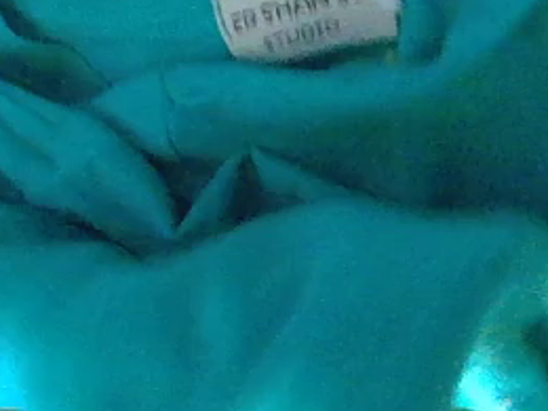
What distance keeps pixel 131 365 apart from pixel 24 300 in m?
0.03

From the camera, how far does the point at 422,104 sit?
0.13 m

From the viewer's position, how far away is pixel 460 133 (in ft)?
0.42

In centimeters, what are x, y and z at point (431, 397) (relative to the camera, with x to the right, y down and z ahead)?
(1.7, 2.1, 9.3)

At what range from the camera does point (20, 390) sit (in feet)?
0.44

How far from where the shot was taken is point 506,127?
0.405 feet

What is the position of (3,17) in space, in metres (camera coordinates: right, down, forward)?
(-0.068, -0.047, 0.201)

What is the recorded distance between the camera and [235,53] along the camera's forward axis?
16.4 centimetres

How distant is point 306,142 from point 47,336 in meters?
0.06

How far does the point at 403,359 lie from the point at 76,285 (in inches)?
2.57

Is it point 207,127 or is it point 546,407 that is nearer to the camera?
point 546,407

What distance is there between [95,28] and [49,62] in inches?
0.78

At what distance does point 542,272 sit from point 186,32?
92 millimetres

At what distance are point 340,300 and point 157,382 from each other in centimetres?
3.2

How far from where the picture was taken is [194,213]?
0.530 ft

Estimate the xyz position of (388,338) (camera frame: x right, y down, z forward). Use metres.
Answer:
(0.013, 0.016, 0.100)

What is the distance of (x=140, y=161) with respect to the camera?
0.574 feet

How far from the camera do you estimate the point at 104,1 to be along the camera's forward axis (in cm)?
18.0

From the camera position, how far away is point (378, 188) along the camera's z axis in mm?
142
